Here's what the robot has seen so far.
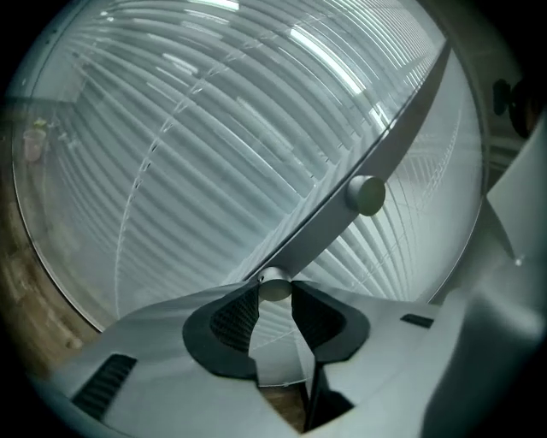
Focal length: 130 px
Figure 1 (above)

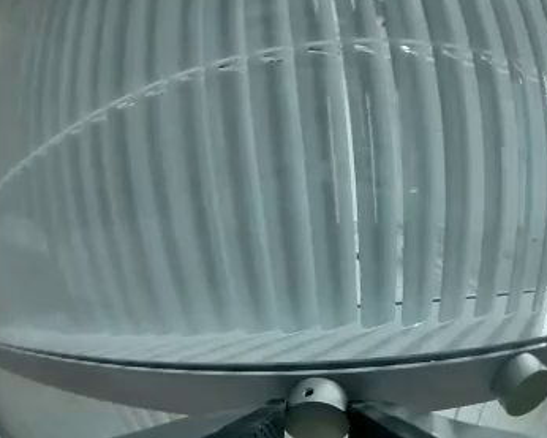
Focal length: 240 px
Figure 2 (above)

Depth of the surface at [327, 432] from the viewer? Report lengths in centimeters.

about 7.5cm

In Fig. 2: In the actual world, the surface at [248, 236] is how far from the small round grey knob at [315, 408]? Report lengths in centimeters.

about 9.2cm

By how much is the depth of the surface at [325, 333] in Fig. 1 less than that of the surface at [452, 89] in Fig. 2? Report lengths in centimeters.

4.4cm

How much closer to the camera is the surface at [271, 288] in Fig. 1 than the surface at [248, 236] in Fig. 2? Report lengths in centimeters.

2.3cm

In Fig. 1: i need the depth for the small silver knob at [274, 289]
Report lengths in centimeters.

about 10.8cm

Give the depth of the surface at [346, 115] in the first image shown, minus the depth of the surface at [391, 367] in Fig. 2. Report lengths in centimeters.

2.5cm

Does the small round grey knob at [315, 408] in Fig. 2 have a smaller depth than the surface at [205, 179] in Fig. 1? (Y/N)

Y

